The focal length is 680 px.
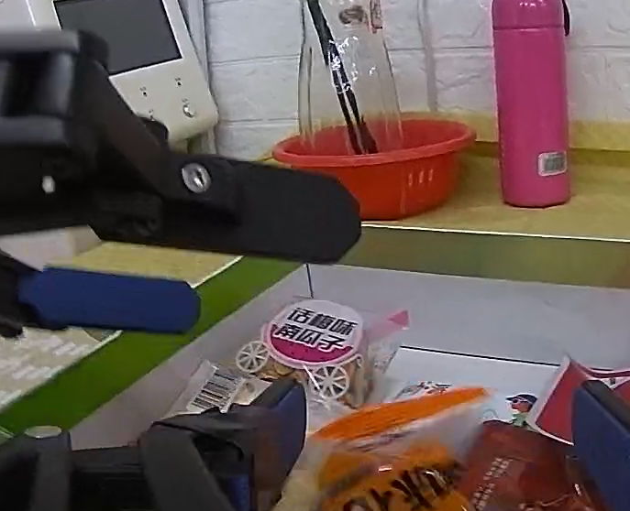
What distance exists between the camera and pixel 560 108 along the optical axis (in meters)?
0.555

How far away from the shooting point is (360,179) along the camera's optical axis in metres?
0.564

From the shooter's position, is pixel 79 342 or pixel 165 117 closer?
pixel 79 342

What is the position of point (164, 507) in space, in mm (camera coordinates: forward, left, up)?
(74, 18, -29)

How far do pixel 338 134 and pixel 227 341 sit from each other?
0.349 m

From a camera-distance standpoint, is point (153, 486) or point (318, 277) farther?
point (318, 277)

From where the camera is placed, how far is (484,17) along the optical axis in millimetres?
635

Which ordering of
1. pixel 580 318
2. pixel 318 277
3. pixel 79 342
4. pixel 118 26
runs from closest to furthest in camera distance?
1. pixel 580 318
2. pixel 318 277
3. pixel 79 342
4. pixel 118 26

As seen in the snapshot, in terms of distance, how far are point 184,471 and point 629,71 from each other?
61.5 centimetres

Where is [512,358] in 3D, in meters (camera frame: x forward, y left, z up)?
(0.328, -0.097, -0.052)

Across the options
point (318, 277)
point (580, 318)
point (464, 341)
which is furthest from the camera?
point (318, 277)

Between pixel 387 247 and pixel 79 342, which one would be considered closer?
pixel 387 247

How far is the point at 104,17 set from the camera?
0.703m

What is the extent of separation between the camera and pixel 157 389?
11.04 inches

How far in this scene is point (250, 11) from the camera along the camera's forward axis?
30.63 inches

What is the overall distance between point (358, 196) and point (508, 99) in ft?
0.511

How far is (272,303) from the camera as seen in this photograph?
35.1cm

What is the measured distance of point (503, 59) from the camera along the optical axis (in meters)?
0.557

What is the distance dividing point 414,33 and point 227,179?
23.99 inches

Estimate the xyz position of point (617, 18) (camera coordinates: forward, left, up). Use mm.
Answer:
(565, -277, 222)

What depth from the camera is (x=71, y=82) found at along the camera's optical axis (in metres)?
0.086

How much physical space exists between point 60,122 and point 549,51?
0.532 m

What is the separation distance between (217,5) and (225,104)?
12.6cm
